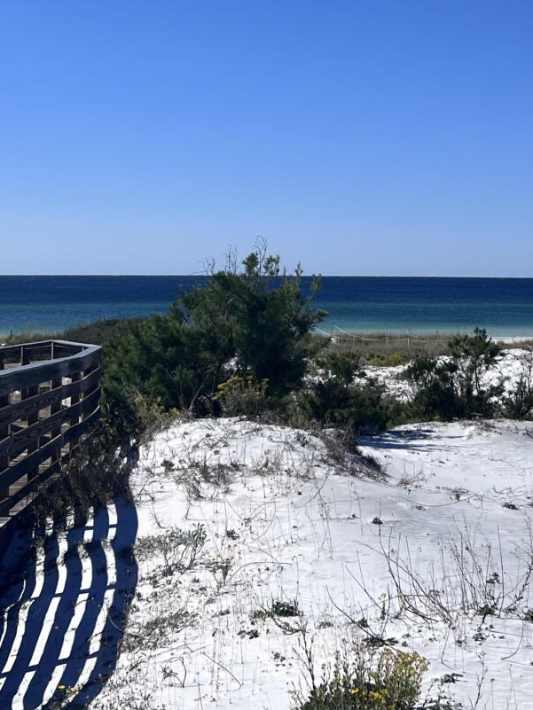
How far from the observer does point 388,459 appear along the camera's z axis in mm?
13625

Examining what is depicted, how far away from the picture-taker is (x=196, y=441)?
12.7 metres

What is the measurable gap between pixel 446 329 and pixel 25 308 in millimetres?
34072

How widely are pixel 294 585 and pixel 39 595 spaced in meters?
2.22

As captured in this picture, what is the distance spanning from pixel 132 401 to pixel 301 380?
3003 mm

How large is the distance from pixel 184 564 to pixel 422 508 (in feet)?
8.61

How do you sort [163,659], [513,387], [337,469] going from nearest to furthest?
1. [163,659]
2. [337,469]
3. [513,387]

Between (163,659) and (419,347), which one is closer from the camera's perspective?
(163,659)

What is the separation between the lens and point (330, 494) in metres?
10.2

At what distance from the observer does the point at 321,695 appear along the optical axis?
5477 millimetres

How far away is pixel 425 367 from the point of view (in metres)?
19.0

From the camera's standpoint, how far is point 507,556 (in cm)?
829

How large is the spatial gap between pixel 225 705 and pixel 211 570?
8.22ft

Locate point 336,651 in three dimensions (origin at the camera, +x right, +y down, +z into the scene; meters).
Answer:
(0.42, 1.72, 6.28)

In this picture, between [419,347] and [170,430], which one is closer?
[170,430]

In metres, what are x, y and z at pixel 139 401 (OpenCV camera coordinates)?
(-1.87, 0.64, 14.94)

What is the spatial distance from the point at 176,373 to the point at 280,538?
7.45 metres

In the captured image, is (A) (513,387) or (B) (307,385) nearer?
(B) (307,385)

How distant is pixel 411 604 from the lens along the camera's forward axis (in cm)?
701

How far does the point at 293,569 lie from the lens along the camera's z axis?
26.2ft

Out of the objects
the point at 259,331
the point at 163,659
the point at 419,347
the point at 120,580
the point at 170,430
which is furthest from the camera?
the point at 419,347

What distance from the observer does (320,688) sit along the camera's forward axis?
5558 millimetres

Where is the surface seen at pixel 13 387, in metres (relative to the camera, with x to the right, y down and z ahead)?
(-2.30, 0.26, 9.20)
